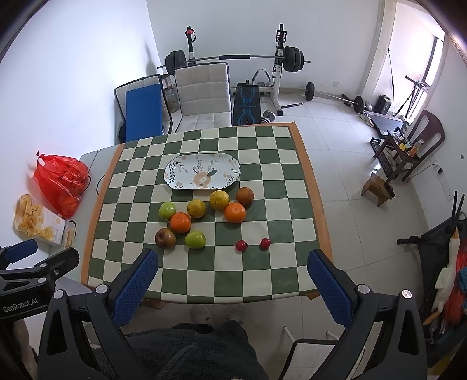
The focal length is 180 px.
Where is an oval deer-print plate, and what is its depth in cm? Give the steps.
Pixel: (201, 171)
Edges: (163, 171), (240, 170)
Span in the image = √((240 − 163)² + (171 − 170)²) = 77 px
Actual span ≈ 27.7 cm
Depth = focal length × actual span / span in the image = 180 × 27.7 / 77 = 64.8 cm
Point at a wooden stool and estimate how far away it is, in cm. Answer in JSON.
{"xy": [378, 188], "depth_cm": 118.1}
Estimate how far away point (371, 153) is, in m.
1.612
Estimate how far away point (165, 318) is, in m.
0.956
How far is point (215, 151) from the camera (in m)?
0.688
